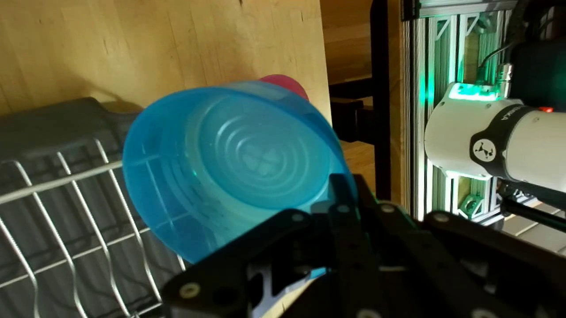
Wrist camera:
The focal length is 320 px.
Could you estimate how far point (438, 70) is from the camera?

22.7 inches

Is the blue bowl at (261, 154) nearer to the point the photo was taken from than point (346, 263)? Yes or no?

no

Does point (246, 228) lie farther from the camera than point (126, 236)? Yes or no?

no

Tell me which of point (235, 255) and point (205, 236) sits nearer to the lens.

point (235, 255)

